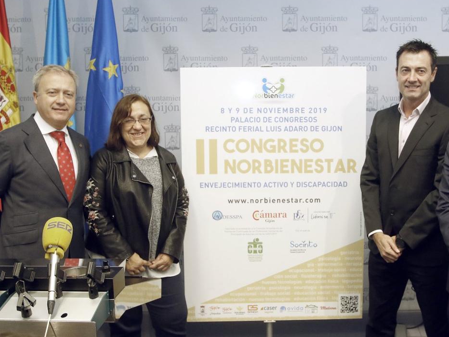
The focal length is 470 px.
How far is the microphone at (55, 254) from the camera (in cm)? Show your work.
Opposite edges: (69, 221), (48, 313)
Actual size parallel to the image plane ≈ 27.5 cm
Size in the image = √((69 − 48)² + (313 − 221)²) = 94 px
Distance = focal length × actual size ÷ size in the image = 470 × 27.5 ÷ 94 = 137.5 cm
